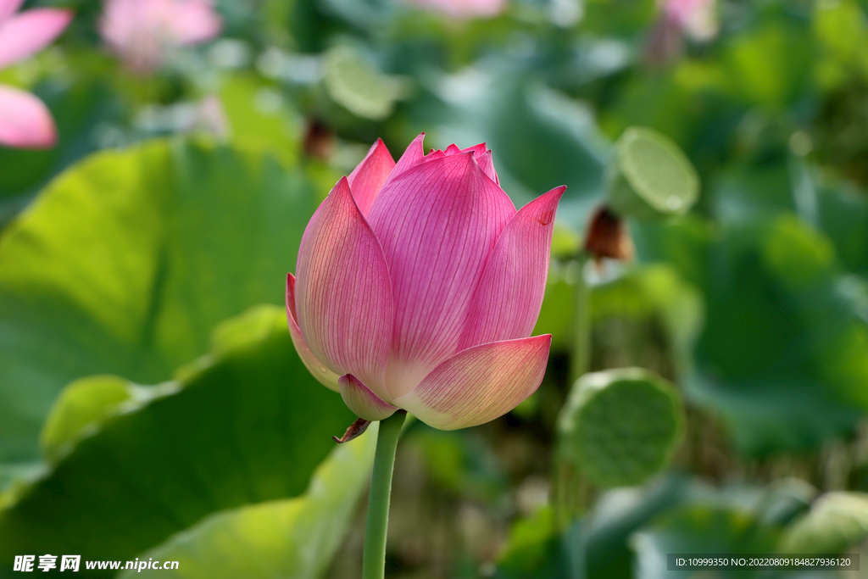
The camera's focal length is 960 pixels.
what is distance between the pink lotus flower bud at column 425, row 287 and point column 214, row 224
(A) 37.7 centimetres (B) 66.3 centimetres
(A) 37.7 centimetres
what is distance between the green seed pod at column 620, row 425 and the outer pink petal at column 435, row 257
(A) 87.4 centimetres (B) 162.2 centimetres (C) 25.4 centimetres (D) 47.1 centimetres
(C) 25.4 centimetres
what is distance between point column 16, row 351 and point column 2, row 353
1.0 centimetres
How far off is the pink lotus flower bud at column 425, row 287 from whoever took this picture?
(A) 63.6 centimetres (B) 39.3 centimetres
(B) 39.3 centimetres
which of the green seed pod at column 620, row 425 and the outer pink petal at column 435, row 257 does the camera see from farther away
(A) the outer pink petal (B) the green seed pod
(B) the green seed pod
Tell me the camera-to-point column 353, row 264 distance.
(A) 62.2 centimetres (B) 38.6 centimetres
(B) 38.6 centimetres
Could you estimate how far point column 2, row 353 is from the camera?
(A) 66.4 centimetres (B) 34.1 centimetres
(A) 66.4 centimetres
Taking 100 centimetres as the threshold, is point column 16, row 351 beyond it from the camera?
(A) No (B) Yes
(A) No
